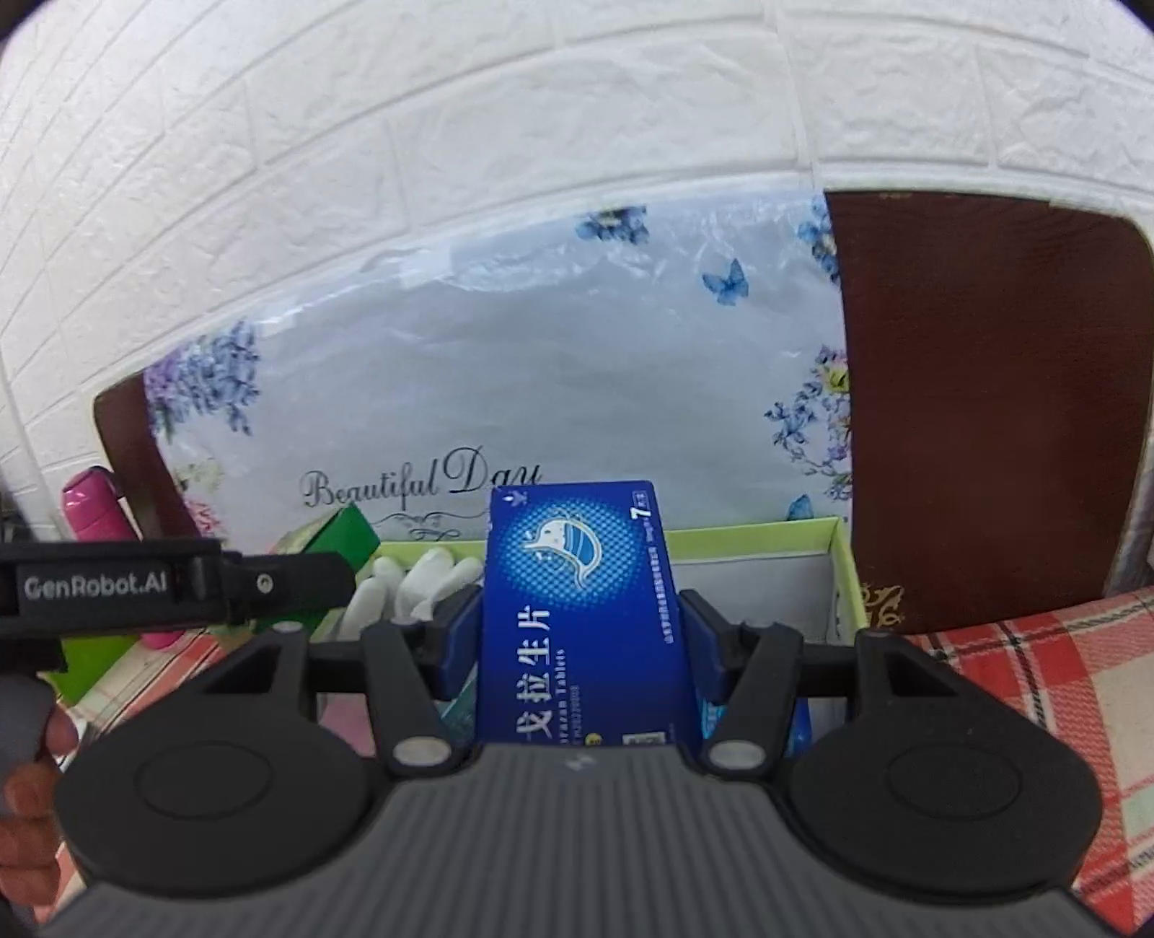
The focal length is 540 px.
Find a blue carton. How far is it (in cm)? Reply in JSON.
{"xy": [583, 646], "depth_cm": 12.3}
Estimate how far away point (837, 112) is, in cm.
18.4
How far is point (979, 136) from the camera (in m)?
0.17
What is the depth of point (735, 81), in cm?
19.0
